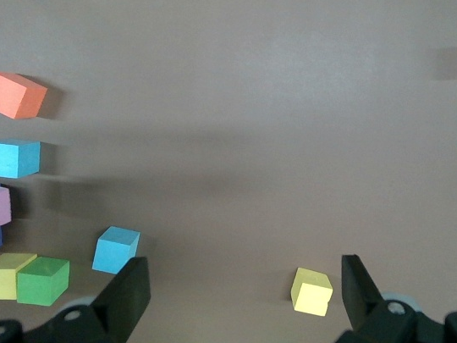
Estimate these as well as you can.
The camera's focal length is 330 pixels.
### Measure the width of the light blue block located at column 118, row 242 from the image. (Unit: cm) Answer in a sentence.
Width-wise, the light blue block located at column 118, row 242 comes in at 6.9 cm.

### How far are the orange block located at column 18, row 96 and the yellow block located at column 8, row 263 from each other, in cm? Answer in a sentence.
From the orange block located at column 18, row 96 to the yellow block located at column 8, row 263 it is 31.6 cm.

